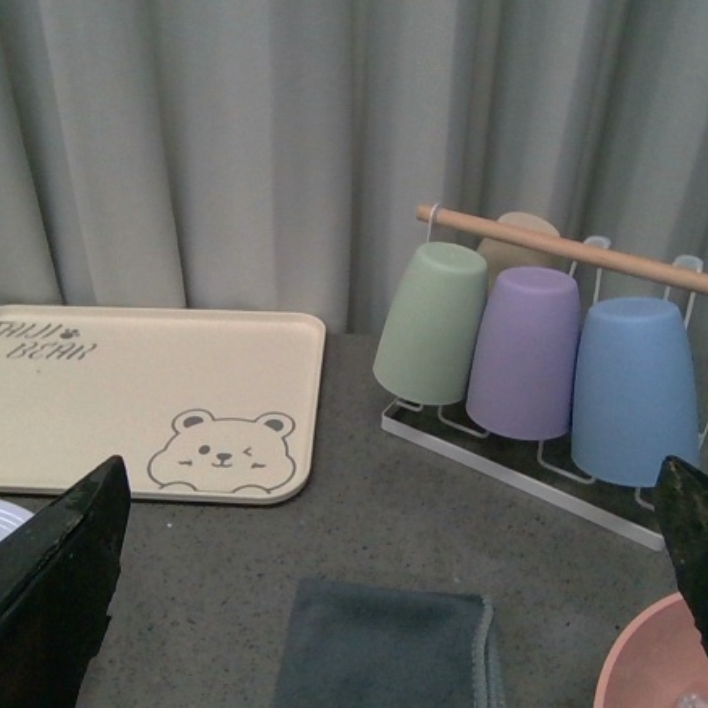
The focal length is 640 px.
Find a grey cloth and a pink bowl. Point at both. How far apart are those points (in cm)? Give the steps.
Grey cloth: at (378, 647), depth ≈ 36.5 cm
Pink bowl: at (633, 676), depth ≈ 27.9 cm
Difference across the image ≈ 10.9 cm
Depth difference = 36.5 - 27.9 = 8.6 cm
Distance = √(difference across the image² + depth difference²) = √(10.9² + 8.6²) = 13.9 cm
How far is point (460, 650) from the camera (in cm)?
35.9
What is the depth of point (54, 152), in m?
0.627
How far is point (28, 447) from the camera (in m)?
0.525
